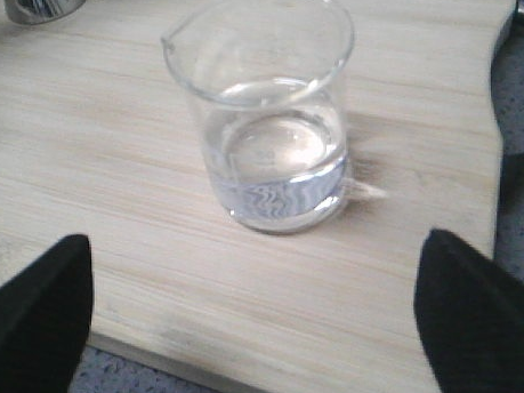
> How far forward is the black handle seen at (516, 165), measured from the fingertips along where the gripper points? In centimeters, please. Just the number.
6.9
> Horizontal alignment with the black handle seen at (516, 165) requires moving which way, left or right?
right
